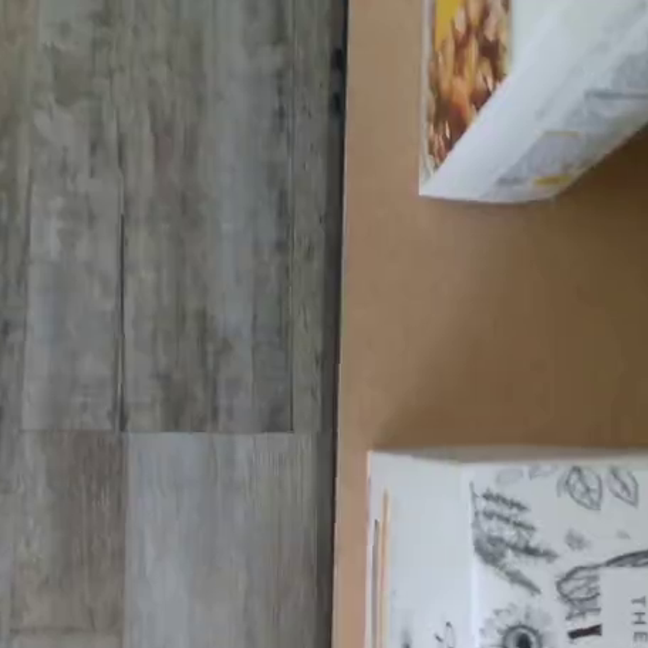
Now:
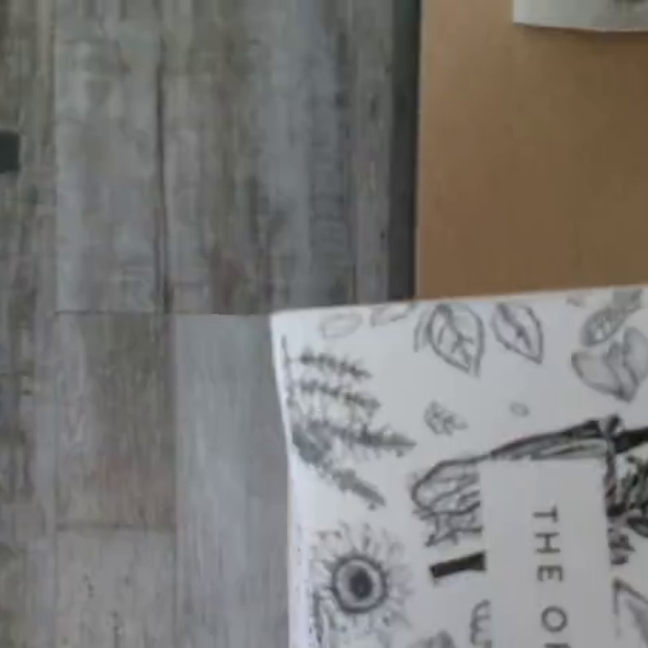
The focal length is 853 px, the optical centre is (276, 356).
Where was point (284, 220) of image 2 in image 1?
[229, 349]
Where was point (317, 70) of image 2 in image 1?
[259, 221]
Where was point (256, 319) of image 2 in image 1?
[203, 436]
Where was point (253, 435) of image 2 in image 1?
[199, 544]
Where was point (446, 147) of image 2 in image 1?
[361, 290]
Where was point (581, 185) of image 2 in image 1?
[475, 323]
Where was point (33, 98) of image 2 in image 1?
[9, 242]
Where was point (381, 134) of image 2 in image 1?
[314, 275]
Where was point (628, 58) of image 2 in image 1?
[511, 220]
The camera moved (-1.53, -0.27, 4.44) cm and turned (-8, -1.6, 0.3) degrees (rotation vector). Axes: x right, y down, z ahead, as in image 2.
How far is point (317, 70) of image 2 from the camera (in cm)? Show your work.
Match in image 1: (259, 221)
Lens distortion: small
Without the rotation = (259, 221) rotated by (8, 1.6, -0.3) degrees = (282, 95)
Shift in x = 282 - 317 = -35 px
Pixels from centre = 282 - 276 = 6 px
Depth = (focal length * move right - pixels from centre * move ahead) / shift = (853 * (-1.53) - 6 * 4.44) / (-35) = (-1305.09 - 26.64) / (-35) = -1331.73 / (-35) = 38.0 cm
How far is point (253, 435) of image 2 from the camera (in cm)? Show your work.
Match in image 1: (199, 544)
Lens distortion: small
Without the rotation = (199, 544) rotated by (8, 1.6, -0.3) degrees = (225, 422)
Shift in x = 225 - 253 = -28 px
Pixels from centre = 225 - 276 = -51 px
Depth = (focal length * move right - pixels from centre * move ahead) / shift = (853 * (-1.53) - (-51) * 4.44) / (-28) = (-1305.09 - (-226.44)) / (-28) = -1078.65 / (-28) = 38.5 cm
